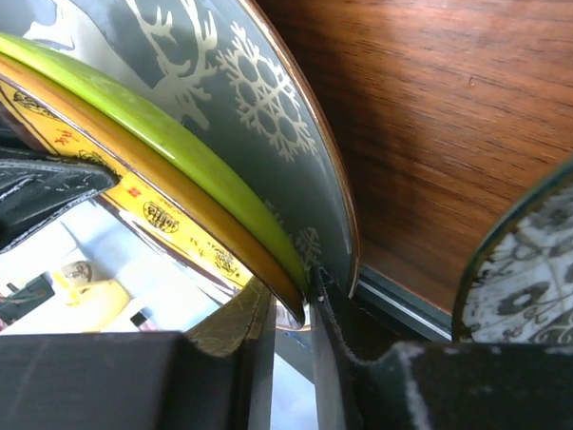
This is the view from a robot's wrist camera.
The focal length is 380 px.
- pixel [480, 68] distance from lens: 78 millimeters.
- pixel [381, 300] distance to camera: 155 millimeters.
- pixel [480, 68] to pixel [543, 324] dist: 76 millimeters.
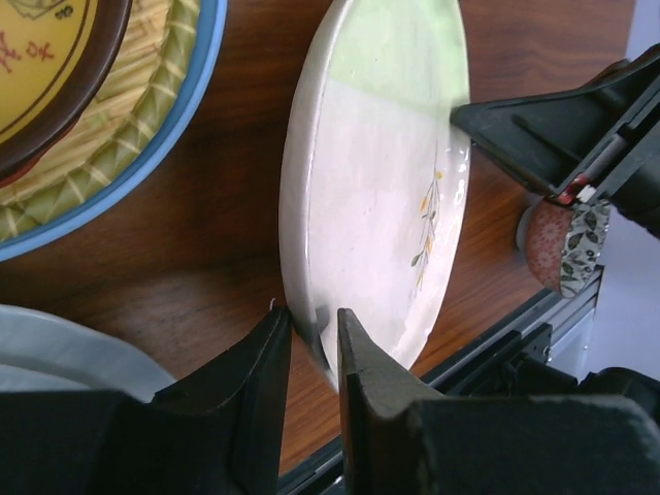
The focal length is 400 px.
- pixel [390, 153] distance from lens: 204 millimeters.
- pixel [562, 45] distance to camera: 374 millimeters.
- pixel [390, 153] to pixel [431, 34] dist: 68 millimeters.
